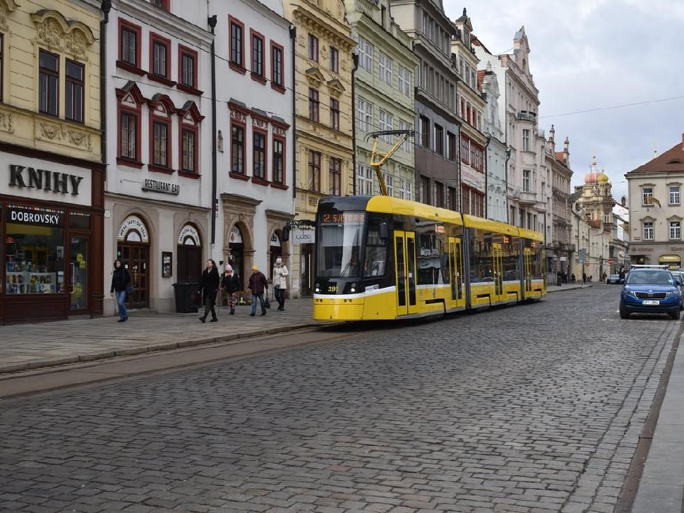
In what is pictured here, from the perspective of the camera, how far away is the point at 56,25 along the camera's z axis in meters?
24.5

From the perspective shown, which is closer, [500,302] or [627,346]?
[627,346]

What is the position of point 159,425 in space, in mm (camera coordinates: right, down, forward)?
(-1784, 1653, 8564)

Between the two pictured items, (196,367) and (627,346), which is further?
(627,346)

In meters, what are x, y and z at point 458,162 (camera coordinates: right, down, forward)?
(8.57, -6.91, 64.72)

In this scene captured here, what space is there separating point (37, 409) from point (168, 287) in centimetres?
2021

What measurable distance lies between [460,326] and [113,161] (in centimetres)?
1157

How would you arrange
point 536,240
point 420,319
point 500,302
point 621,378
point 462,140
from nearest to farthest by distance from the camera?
point 621,378 < point 420,319 < point 500,302 < point 536,240 < point 462,140

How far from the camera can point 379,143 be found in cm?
4914

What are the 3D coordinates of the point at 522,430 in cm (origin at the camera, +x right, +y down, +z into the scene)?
(173, 167, 843)

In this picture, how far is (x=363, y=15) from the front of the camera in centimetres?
4524

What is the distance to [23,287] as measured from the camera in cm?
2306

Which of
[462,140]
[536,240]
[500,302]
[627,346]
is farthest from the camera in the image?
[462,140]

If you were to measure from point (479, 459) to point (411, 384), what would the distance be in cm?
436

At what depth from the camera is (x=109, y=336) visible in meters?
19.1

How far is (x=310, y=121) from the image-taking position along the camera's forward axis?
3948 centimetres

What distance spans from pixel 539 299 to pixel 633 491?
125 feet

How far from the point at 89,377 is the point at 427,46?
47.4 meters

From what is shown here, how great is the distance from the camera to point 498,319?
27119 millimetres

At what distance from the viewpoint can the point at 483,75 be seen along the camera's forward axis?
7685 cm

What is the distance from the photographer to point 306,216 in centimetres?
3960

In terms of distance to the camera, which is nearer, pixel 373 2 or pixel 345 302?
pixel 345 302

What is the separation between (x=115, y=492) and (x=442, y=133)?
56771mm
